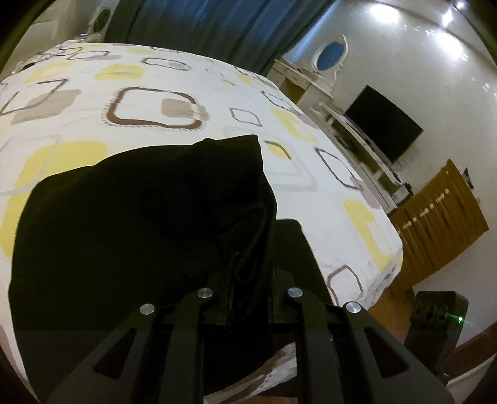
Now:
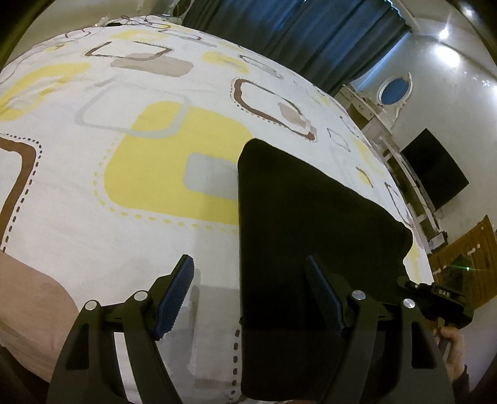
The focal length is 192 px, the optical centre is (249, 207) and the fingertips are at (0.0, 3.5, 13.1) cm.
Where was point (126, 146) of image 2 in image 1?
[9, 207]
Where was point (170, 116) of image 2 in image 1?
[40, 162]
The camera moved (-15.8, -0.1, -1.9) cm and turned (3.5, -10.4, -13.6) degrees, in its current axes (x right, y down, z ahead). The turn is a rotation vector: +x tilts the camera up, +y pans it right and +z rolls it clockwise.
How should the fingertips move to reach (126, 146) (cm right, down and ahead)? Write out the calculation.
Same point in image 1: (9, 207)
Lens distortion: too large to triangulate
Estimated depth ~ 16.5 cm
Right of the camera ~ -13.0 cm
Down from the camera ~ -6.5 cm
From the fingertips = (right, down, depth) - fingertips = (-13.0, -6.5, 16.5) - (0.0, 3.5, 13.1) = (-13.0, -10.0, 3.4) cm
Between the fingers? no
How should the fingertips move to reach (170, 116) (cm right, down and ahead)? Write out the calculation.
Same point in image 1: (40, 162)
Lens distortion: too large to triangulate
Estimated depth ~ 22.8 cm
Right of the camera ~ -11.0 cm
Down from the camera ~ -12.7 cm
From the fingertips = (right, down, depth) - fingertips = (-11.0, -12.7, 22.8) - (0.0, 3.5, 13.1) = (-11.0, -16.2, 9.7) cm
Between the fingers? no
